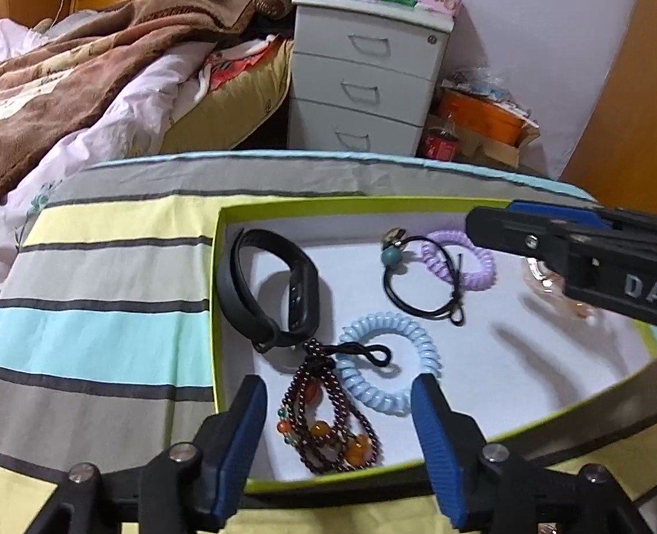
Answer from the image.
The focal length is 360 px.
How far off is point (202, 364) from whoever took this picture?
About 6.6 inches
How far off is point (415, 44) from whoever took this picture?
About 29.2 inches
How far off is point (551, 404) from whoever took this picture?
About 6.7 inches
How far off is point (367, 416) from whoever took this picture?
About 6.2 inches
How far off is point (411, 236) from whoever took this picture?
About 8.7 inches
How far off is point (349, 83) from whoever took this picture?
About 34.2 inches
